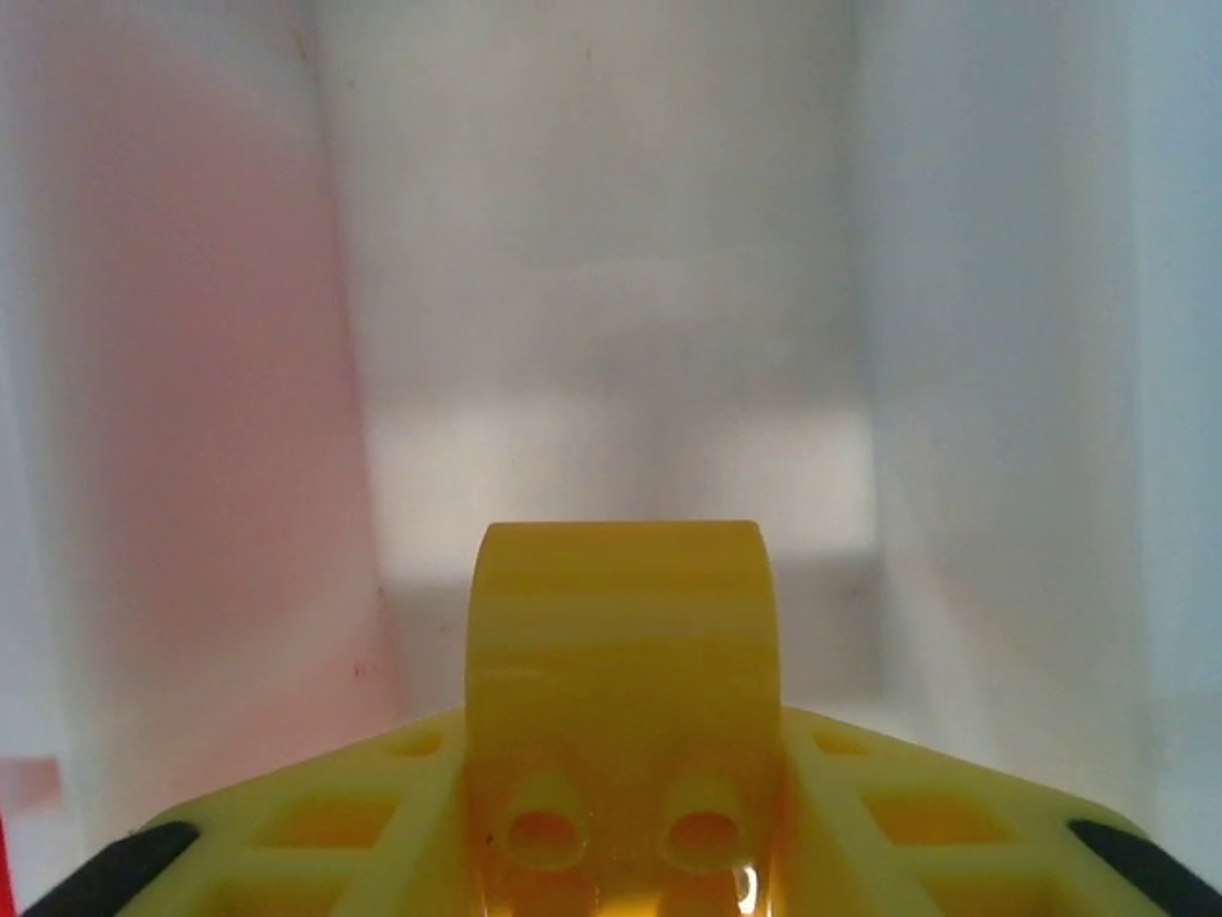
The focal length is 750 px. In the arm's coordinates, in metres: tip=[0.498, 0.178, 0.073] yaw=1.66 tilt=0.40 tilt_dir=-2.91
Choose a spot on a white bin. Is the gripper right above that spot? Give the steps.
White bin: at (375, 277)
Spot straight below the gripper: (624, 744)
Error right in the image ≈ -0.051 m
Error up in the image ≈ 0.068 m
Image right, in the arm's axes = (cos(yaw), sin(yaw)) = (cos(1.66), sin(1.66)) = (-0.089, 0.996)
Image up, in the arm's axes = (-sin(yaw), cos(yaw)) = (-0.996, -0.089)
Move = error right × image right + error up × image up = -0.051 × (-0.089, 0.996) + 0.068 × (-0.996, -0.089) = (-0.063, -0.057) m
New position = tip + move = (0.498, 0.178) + (-0.063, -0.057) = (0.435, 0.121) m
Distance to move = √((-0.063)² + (-0.057)²) = 0.085 m
Lined up (within 0.02 m)? 0.085 ≥ 0.02, so no
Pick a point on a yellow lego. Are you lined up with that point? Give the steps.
Yellow lego: at (625, 772)
Spot straight below the gripper: (624, 744)
Error right in the image ≈ 0.001 m
Error up in the image ≈ 0.005 m (as if seen from straight overhead; perspective puts the point's pixel below the landing spot)
Image right, in the arm's axes = (cos(yaw), sin(yaw)) = (cos(1.66), sin(1.66)) = (-0.089, 0.996)
Image up, in the arm's axes = (-sin(yaw), cos(yaw)) = (-0.996, -0.089)
Move = error right × image right + error up × image up = 0.001 × (-0.089, 0.996) + 0.005 × (-0.996, -0.089) = (-0.005, 0.001) m
New position = tip + move = (0.498, 0.178) + (-0.005, 0.001) = (0.493, 0.179) m
Distance to move = √((-0.005)² + 0.001²) = 0.005 m
Lined up (within 0.02 m)? 0.005 < 0.02, so yes
